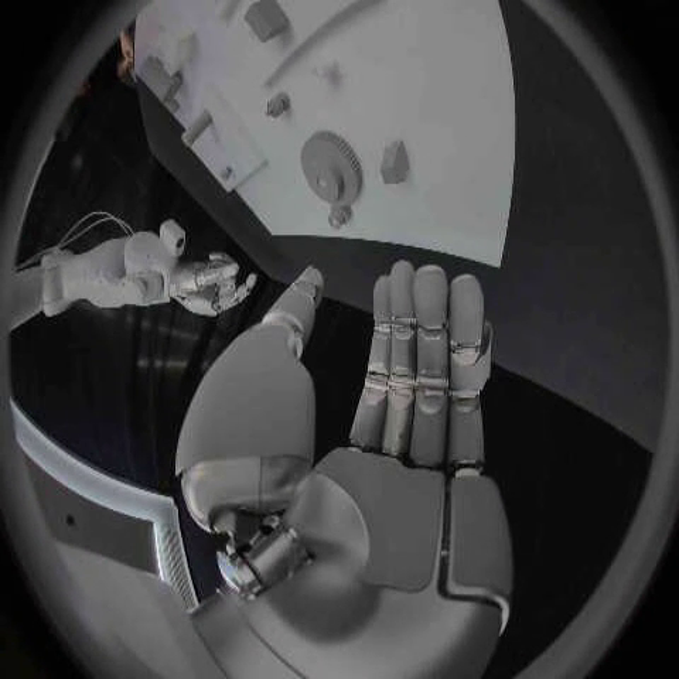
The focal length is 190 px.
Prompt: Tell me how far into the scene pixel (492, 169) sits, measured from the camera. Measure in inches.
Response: 3.1 inches

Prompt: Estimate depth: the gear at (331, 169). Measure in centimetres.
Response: 13.3 centimetres

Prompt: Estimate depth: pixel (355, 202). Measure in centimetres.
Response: 16.9 centimetres

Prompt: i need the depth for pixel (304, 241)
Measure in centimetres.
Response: 30.9 centimetres

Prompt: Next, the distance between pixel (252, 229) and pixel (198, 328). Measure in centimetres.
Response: 106.8 centimetres

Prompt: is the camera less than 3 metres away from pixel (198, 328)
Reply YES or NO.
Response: YES

